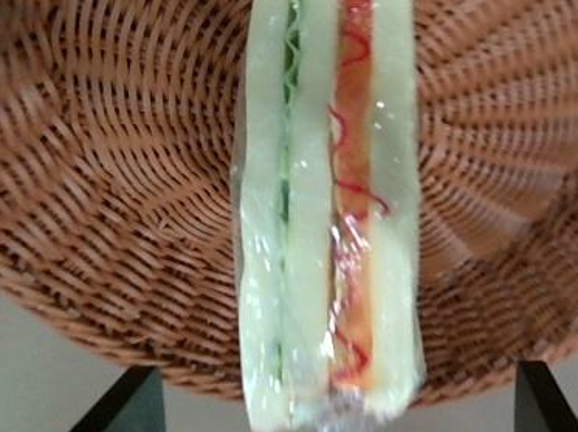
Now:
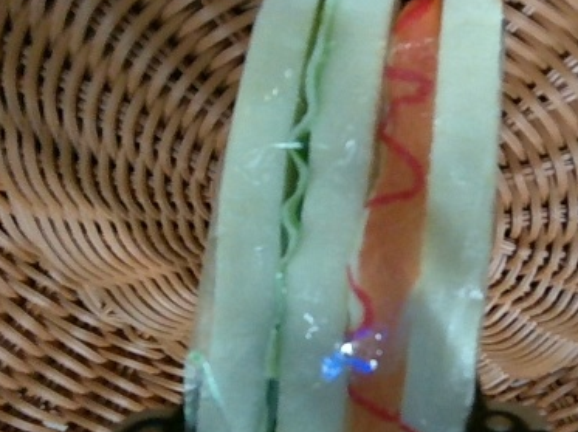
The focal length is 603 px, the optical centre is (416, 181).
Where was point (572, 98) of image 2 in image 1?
[469, 10]
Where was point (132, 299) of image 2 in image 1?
[181, 212]
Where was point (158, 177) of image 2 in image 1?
[197, 105]
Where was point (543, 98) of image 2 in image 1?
[449, 12]
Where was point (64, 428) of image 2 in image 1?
[138, 315]
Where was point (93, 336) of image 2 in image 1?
[153, 248]
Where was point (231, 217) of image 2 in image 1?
[253, 88]
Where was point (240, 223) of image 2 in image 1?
[259, 91]
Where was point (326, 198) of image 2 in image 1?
[309, 68]
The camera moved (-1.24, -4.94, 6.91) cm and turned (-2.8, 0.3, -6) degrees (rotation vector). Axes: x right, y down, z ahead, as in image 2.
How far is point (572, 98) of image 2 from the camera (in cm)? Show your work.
Same point in image 1: (469, 10)
Lens distortion: small
Corrected for the turn = (469, 10) rotated by (2.8, -0.3, 6) degrees = (486, -16)
Parallax in y = -16 - 98 = -114 px
Pixels from centre = -16 - 181 = -197 px
Depth = (focal length × move down - pixels from centre × move ahead) / parallax = (603 × (-4.94) - (-197) × 6.91) / (-114) = (-2978.82 - (-1361.27)) / (-114) = -1617.55 / (-114) = 14.2 cm
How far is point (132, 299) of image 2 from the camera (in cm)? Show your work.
Same point in image 1: (181, 212)
Lens distortion: small
Corrected for the turn = (181, 212) rotated by (2.8, -0.3, 6) degrees = (177, 158)
Parallax in y = 158 - 299 = -141 px
Pixels from centre = 158 - 181 = -23 px
Depth = (focal length × move down - pixels from centre × move ahead) / parallax = (603 × (-4.94) - (-23) × 6.91) / (-141) = (-2978.82 - (-158.93)) / (-141) = -2819.89 / (-141) = 20.0 cm
